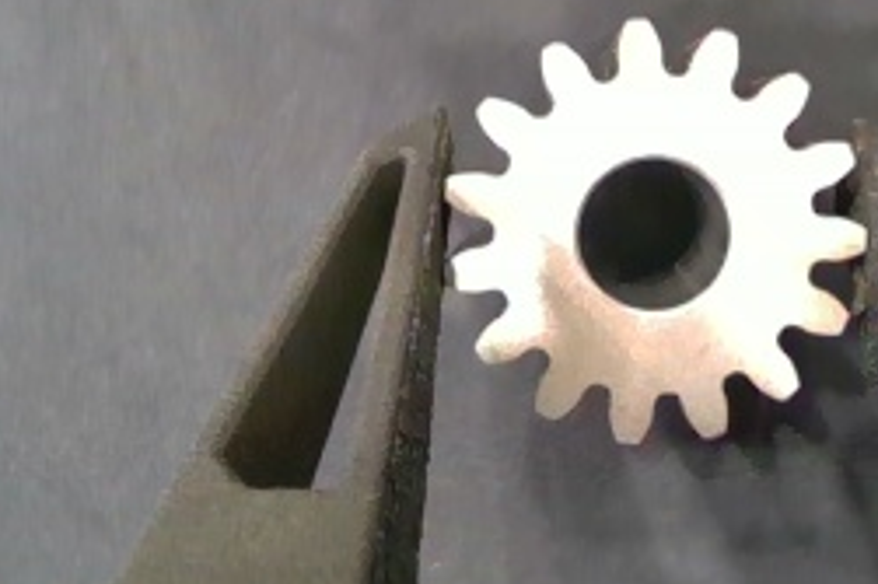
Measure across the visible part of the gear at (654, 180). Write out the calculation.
Real size ≈ 4.0 cm
Edge pixels: (641, 22), (672, 391)
Size in pixels = √((672 - 641)² + (391 - 22)²) = 370 px
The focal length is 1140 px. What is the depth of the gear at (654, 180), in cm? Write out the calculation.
Distance from the camera = focal length · real size / size in pixels = 1140 · 4.0 / 370 = 12.3 cm
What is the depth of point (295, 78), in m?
0.148
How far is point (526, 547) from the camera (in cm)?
15.4
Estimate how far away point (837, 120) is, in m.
0.144
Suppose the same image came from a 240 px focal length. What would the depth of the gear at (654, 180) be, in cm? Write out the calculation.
Distance from the camera = focal length · real size / size in pixels = 240 · 4.0 / 370 = 2.6 cm
